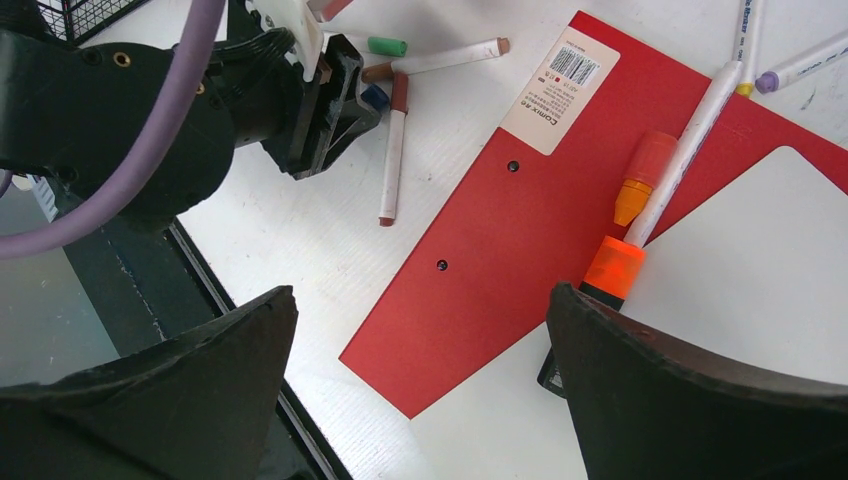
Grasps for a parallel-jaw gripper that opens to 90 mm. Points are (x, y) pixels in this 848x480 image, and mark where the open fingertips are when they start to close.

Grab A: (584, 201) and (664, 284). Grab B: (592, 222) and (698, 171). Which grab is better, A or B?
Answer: A

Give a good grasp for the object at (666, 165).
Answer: [[590, 180], [701, 216]]

